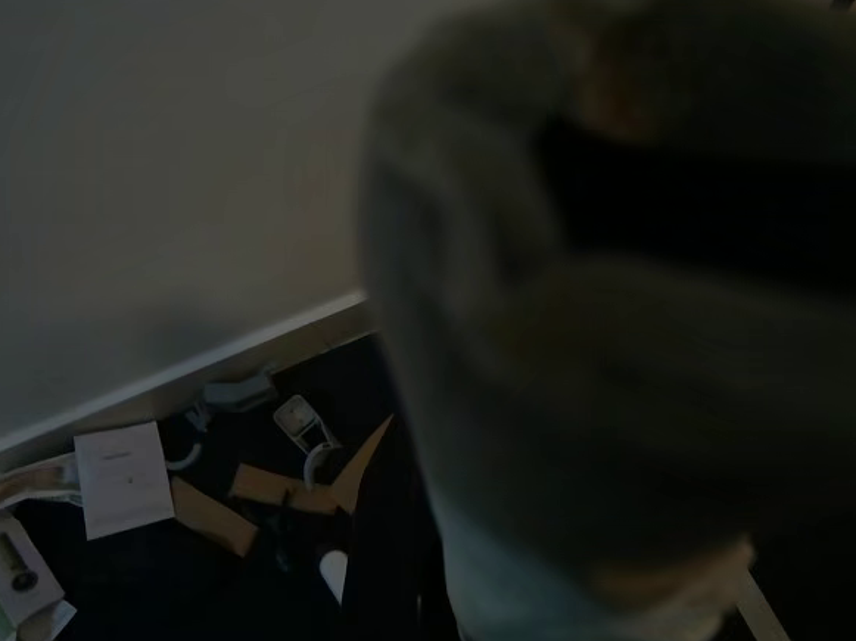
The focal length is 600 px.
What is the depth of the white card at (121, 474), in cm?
69.1
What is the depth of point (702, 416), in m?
0.07
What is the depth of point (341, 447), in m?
0.72
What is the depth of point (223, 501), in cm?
69.7
